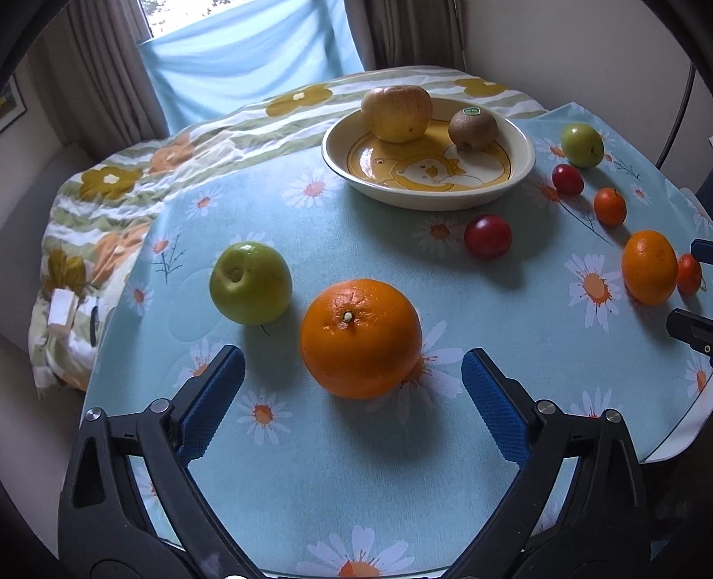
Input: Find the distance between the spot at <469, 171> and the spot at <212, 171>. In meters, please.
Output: ~0.764 m
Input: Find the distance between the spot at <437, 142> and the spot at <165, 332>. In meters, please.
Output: ~0.319 m
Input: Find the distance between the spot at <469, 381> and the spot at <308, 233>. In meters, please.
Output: ~0.166 m
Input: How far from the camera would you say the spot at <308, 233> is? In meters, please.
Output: ~0.221 m
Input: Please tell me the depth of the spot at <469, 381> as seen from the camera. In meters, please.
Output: ~0.104 m
